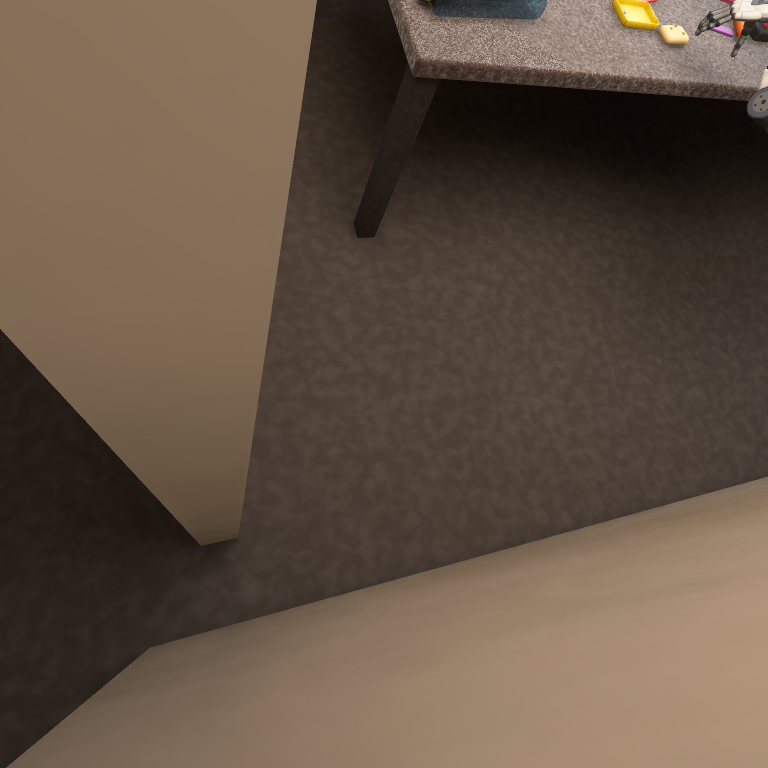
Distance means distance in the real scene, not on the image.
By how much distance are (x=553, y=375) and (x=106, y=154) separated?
1.951 m

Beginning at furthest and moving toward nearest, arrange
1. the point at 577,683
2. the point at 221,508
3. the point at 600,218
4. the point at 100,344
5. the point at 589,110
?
the point at 589,110 → the point at 600,218 → the point at 221,508 → the point at 577,683 → the point at 100,344

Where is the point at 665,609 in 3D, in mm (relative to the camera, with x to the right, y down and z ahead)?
(250, 200, 454)

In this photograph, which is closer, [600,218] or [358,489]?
[358,489]

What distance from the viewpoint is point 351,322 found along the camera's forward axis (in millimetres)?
1788

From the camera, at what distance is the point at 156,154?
131mm

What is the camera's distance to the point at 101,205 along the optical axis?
144mm

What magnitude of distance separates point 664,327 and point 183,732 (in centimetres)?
229.0

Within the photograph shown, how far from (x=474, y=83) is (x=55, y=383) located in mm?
2652

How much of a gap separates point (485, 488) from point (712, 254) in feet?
5.684

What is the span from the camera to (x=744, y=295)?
2.403m

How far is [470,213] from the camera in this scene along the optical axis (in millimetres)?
2116

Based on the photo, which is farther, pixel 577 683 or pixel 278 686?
pixel 278 686

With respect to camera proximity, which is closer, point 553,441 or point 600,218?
point 553,441

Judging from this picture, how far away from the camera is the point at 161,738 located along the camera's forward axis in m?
0.441

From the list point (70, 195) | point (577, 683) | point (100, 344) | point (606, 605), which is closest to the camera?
point (70, 195)

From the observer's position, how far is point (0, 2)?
92 millimetres

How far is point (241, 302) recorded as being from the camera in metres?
0.212

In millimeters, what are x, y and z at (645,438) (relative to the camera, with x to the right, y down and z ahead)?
(1002, 209, 1958)

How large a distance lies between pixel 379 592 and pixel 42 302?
3.963ft

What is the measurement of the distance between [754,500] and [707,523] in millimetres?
339

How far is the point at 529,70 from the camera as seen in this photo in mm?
1338

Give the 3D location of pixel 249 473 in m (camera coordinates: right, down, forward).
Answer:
(-0.400, 0.266, 1.519)
